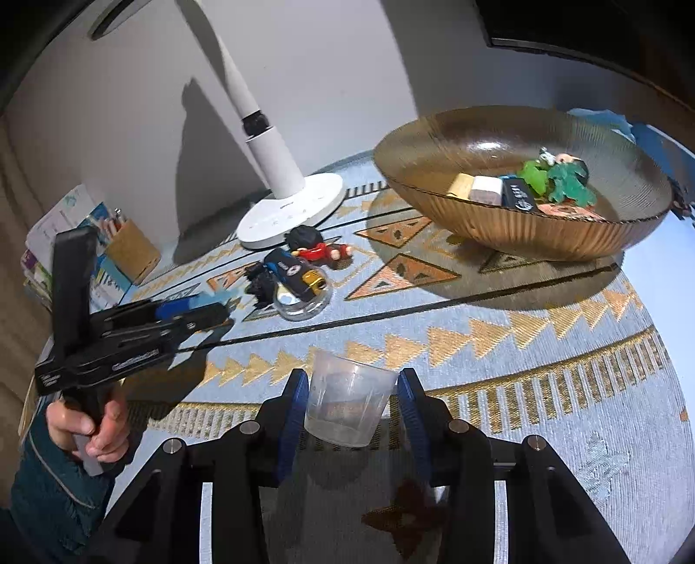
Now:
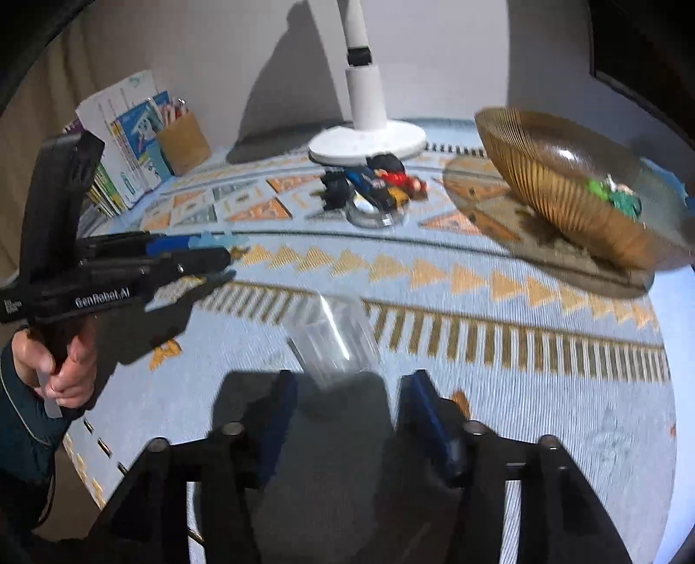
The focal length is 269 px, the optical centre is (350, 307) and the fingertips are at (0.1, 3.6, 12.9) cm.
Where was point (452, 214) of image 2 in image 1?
[378, 273]
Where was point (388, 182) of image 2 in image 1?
[304, 263]
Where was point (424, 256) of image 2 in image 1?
[354, 336]
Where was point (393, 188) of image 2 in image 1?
[308, 270]
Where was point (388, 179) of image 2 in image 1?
[306, 256]
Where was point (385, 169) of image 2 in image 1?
[301, 246]
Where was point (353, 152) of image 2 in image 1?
[273, 231]
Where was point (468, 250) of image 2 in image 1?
[399, 313]
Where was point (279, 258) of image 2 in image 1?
[226, 372]
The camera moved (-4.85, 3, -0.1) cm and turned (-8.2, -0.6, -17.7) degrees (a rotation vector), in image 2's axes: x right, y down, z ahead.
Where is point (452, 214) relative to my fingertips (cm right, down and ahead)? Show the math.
Match in image 1: (378, 273)
Lens distortion: too large to triangulate
Depth by eye ≈ 20.2 cm
Right of the camera ≈ 8.5 cm
Down from the camera ≈ -7.7 cm
From the fingertips = (right, down, depth) - fingertips = (8.5, -7.7, 20.2) - (0.1, 3.6, 12.9) = (8.4, -11.3, 7.3) cm
Would the fingertips close on that exact spot? no
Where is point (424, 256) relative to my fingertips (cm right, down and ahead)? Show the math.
Match in image 1: (354, 336)
Lens distortion: small
Corrected for the turn = (354, 336) rotated by (8.2, 0.6, 17.7) degrees = (354, 298)
Shift in x = 354 - 424 = -70 px
Pixels from centre = 354 - 350 = 4 px
Depth = (focal length × move right - pixels from centre × move ahead) / shift = (269 × (-4.85) - 4 × (-0.1)) / (-70) = (-1304.65 - (-0.4)) / (-70) = -1304.25 / (-70) = 18.6 cm
Right of the camera ≈ 5.3 cm
Down from the camera ≈ -3.7 cm
From the fingertips = (right, down, depth) - fingertips = (5.3, -3.7, 18.6) - (0.1, 3.6, 12.9) = (5.2, -7.3, 5.7) cm
Would the fingertips close on that exact spot? no
